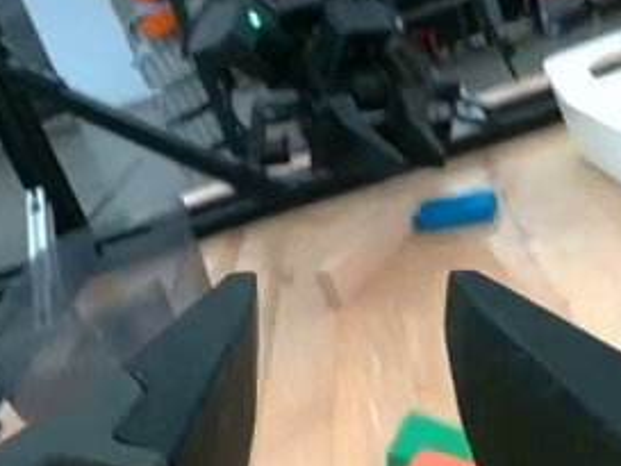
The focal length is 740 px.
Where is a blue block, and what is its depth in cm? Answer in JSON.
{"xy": [460, 212], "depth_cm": 56.3}
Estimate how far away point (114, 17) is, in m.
4.72
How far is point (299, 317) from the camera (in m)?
0.53
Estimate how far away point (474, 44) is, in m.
3.93
